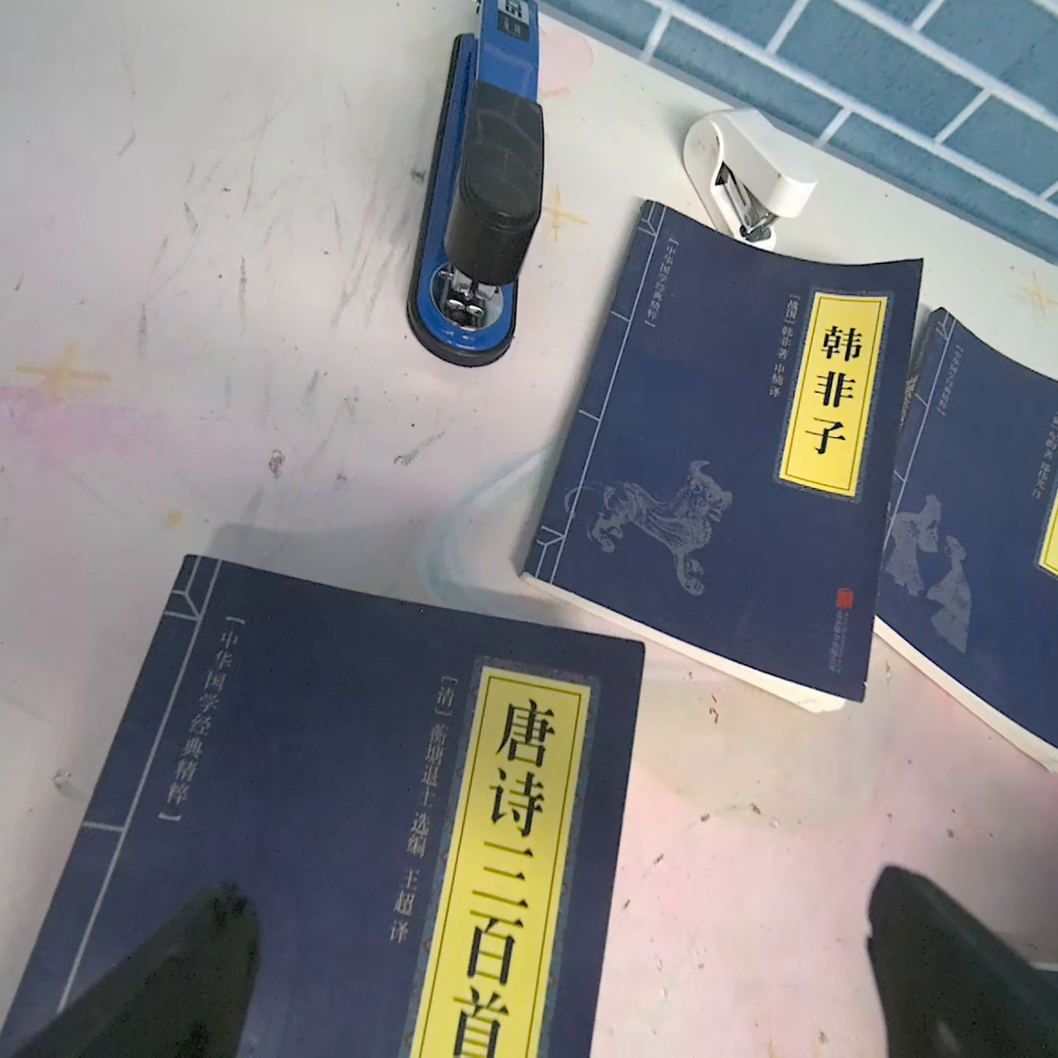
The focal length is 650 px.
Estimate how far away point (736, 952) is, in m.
0.22
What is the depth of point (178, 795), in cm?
16.2
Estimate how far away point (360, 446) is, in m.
0.22
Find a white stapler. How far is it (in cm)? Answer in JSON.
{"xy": [747, 165], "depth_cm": 29.4}
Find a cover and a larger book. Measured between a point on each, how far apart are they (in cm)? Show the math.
Cover: at (714, 512), depth ≈ 25.3 cm
Larger book: at (366, 757), depth ≈ 17.3 cm
Difference in the image plane ≈ 12.7 cm
Depth difference = 25.3 - 17.3 = 8.0 cm
Straight-line distance = √(difference in the image plane² + depth difference²) = √(12.7² + 8.0²) = 15.0 cm
